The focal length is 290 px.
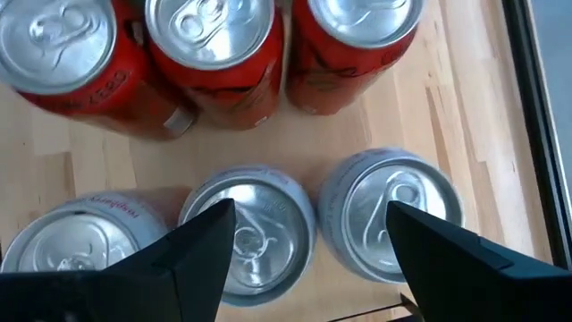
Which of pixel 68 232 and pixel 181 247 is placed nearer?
pixel 181 247

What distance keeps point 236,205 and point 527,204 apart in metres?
0.46

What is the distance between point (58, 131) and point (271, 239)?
1.288ft

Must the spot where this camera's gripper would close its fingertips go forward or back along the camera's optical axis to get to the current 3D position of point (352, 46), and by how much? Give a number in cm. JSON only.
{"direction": "forward", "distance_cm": 2.2}

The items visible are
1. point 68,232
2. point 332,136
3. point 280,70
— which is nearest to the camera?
point 68,232

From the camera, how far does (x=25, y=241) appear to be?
0.12 metres

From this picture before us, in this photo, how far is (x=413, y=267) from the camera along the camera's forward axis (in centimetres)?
8.9

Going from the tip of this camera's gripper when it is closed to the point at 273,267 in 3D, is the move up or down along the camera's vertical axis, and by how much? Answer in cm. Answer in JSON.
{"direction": "down", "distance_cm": 2.7}

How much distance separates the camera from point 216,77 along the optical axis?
0.419ft

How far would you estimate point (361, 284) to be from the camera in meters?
0.24

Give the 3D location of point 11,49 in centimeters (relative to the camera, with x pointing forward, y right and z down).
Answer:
(11.9, -11.6, -4.6)

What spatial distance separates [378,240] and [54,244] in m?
0.13

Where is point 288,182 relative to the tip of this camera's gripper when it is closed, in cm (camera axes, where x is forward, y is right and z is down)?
(2.0, -1.2, -0.9)

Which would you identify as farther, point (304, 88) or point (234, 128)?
point (234, 128)

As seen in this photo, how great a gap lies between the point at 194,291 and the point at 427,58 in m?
0.45

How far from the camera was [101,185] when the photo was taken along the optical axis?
37.2 cm

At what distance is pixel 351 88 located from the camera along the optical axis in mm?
167

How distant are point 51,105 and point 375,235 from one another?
0.15m

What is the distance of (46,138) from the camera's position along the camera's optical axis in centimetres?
37.1

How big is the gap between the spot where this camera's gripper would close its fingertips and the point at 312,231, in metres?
0.02

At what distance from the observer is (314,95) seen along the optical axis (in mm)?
192

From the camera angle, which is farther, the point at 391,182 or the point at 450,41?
the point at 450,41

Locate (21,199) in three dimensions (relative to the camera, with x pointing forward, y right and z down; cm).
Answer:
(36.5, -34.4, 4.9)

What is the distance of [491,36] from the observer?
422 millimetres

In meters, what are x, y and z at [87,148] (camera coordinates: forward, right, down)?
(0.374, -0.266, -0.016)

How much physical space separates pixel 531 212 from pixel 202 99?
47.8cm

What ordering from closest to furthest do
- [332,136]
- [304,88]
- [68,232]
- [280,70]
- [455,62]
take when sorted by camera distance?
[68,232], [280,70], [304,88], [332,136], [455,62]
